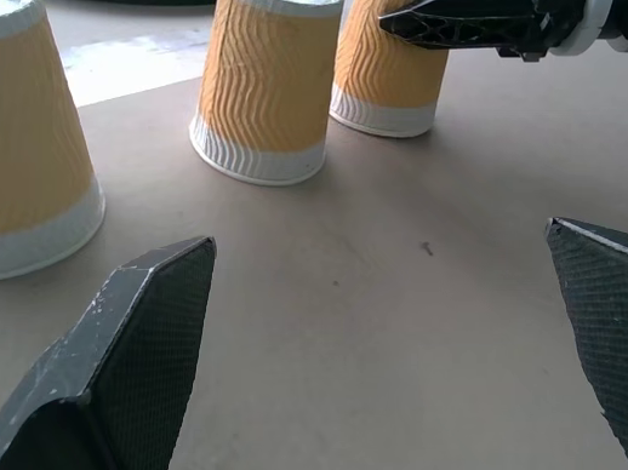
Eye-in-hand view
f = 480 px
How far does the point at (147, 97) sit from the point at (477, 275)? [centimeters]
19.7 cm.
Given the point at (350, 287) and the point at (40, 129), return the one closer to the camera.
The point at (40, 129).
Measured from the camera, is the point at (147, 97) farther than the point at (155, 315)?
Yep.
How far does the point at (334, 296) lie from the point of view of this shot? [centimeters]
19.1 cm.
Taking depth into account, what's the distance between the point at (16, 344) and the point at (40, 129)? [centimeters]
6.7 cm.
